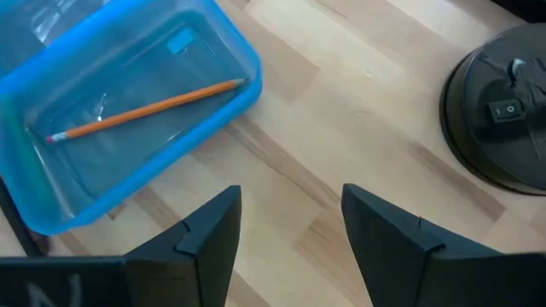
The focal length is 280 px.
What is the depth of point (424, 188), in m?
0.219
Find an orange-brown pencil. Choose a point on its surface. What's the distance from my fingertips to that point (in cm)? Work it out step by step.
Where the fingertips would meet: pixel (298, 201), depth ≈ 10.9 cm
Orange-brown pencil: pixel (147, 109), depth ≈ 24.6 cm
Forward = object depth - fingertip depth = 24.6 - 10.9 = 13.7 cm
Right of the fingertips ≈ -12.1 cm
Down from the fingertips ≈ -5.8 cm
Distance = √(forward² + right² + down²) = √(13.7² + (-12.1)² + (-5.8)²) = 19.2 cm
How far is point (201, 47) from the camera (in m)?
0.256
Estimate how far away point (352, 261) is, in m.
0.215
